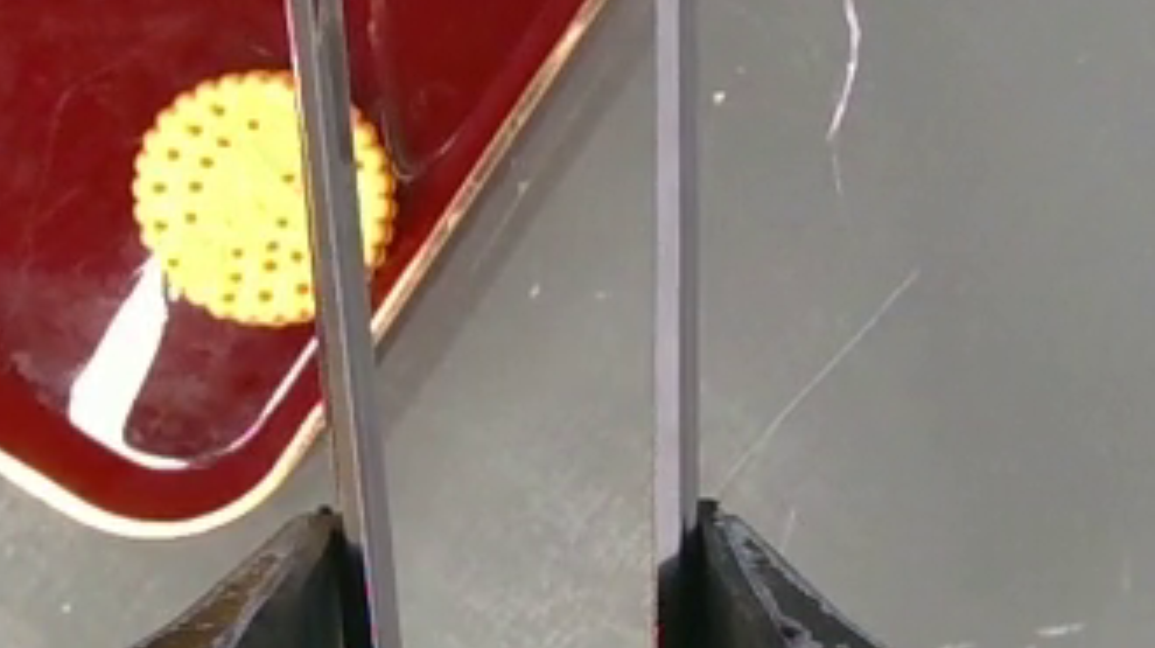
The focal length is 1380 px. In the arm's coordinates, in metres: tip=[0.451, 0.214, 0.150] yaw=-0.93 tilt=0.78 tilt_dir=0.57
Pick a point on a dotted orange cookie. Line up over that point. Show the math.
Dotted orange cookie: pixel (222, 218)
Where the gripper would land: (483, 393)
Gap right in the picture ≈ -0.049 m
Gap up in the picture ≈ 0.034 m
Picture right, in the arm's axes = (cos(yaw), sin(yaw)) = (cos(-0.93), sin(-0.93)) = (0.598, -0.802)
Picture up, in the arm's axes = (-sin(yaw), cos(yaw)) = (0.802, 0.598)
Move = gap right × picture right + gap up × picture up = -0.049 × (0.598, -0.802) + 0.034 × (0.802, 0.598) = (-0.002, 0.060) m
Target = tip + move = (0.451, 0.214) + (-0.002, 0.060) = (0.449, 0.274) m
Distance to move = √((-0.002)² + 0.060²) = 0.060 m
Lined up before moving (within 0.02 m)? 0.060 ≥ 0.02, so no
